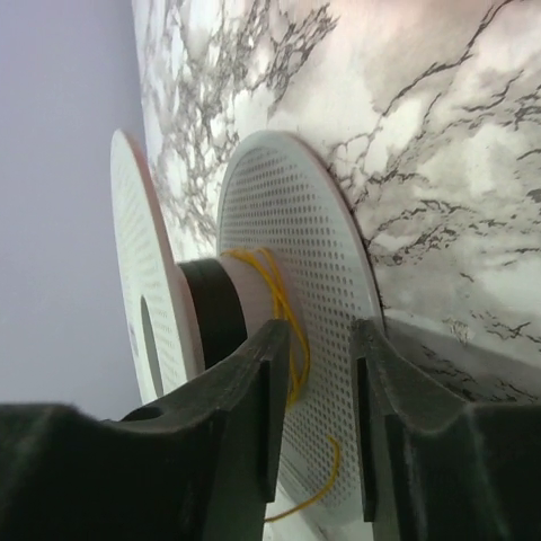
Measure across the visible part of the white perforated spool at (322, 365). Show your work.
Actual size ≈ 18.0 cm
Opposite edges: (261, 132), (361, 513)
Size in the image = √((361 − 261)² + (513 − 132)²) = 394 px
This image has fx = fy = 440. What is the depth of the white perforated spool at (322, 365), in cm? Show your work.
Distance from the camera = focal length × actual size ÷ size in the image = 440 × 18.0 ÷ 394 = 20.1 cm
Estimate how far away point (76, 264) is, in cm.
64.3
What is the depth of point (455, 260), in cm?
12.0
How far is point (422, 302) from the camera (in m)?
0.134
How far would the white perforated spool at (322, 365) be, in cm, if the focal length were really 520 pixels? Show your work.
Distance from the camera = focal length × actual size ÷ size in the image = 520 × 18.0 ÷ 394 = 23.8 cm
